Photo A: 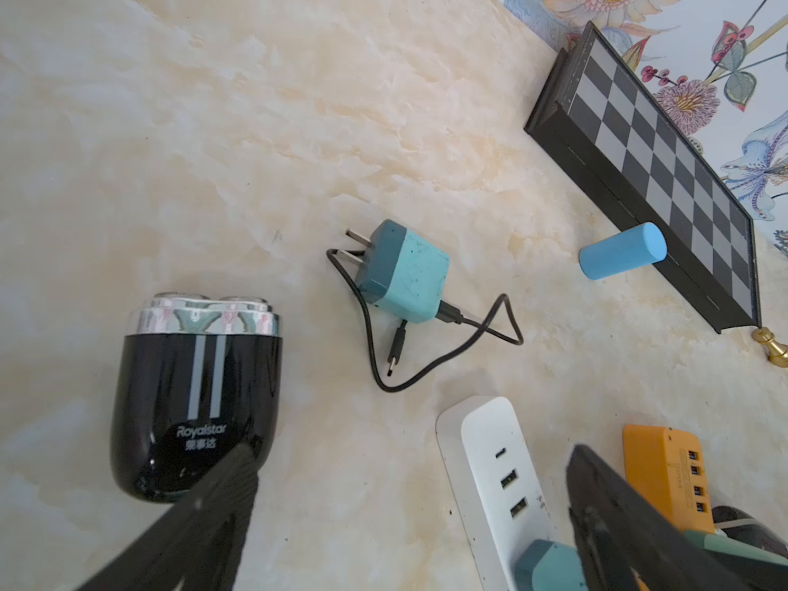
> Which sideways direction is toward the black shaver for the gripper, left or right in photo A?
Left.
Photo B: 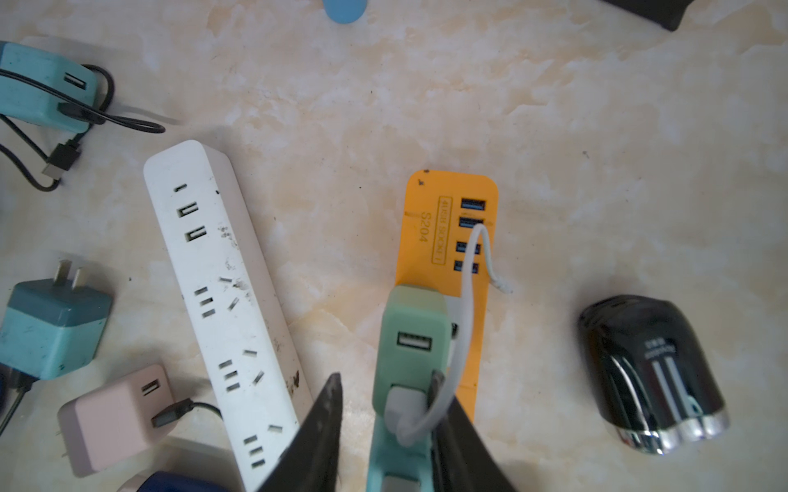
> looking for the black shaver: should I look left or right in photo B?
Right.
